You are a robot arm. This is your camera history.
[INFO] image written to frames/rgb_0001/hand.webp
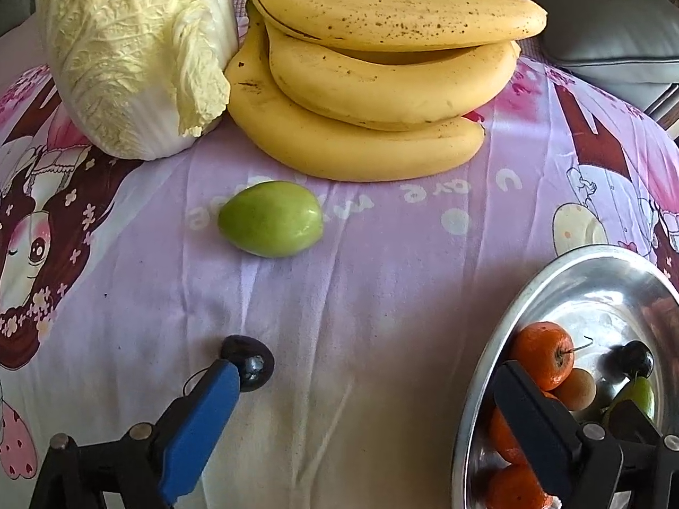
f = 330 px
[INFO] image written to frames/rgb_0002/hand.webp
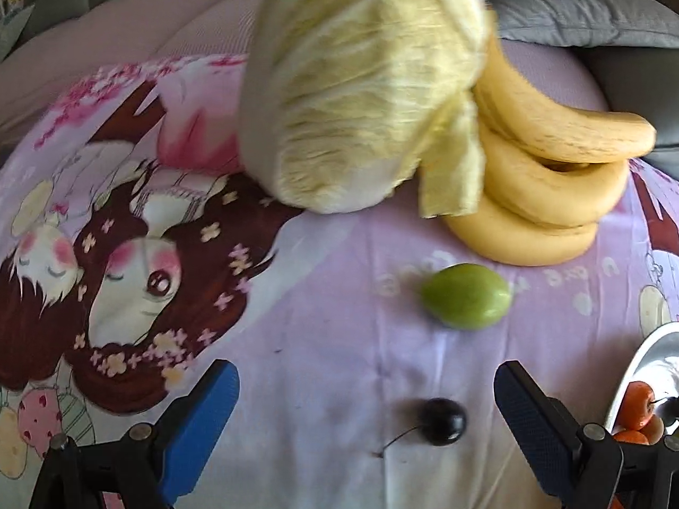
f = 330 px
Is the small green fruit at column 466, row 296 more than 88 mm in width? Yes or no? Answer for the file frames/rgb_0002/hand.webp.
no

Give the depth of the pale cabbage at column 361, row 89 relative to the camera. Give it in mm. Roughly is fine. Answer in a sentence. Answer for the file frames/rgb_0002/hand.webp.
It's about 103 mm away.

